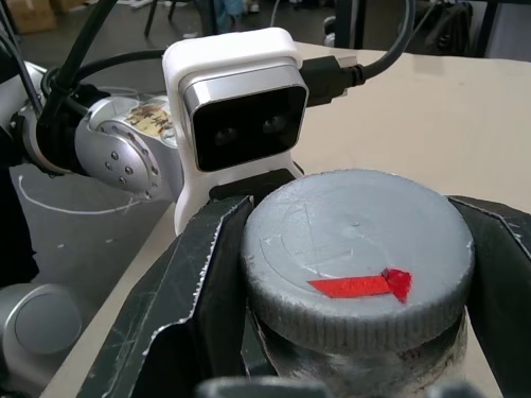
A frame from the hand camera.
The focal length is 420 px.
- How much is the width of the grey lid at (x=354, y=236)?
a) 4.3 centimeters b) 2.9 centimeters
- a
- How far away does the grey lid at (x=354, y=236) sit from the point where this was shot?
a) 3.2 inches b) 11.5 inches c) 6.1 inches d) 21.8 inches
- a
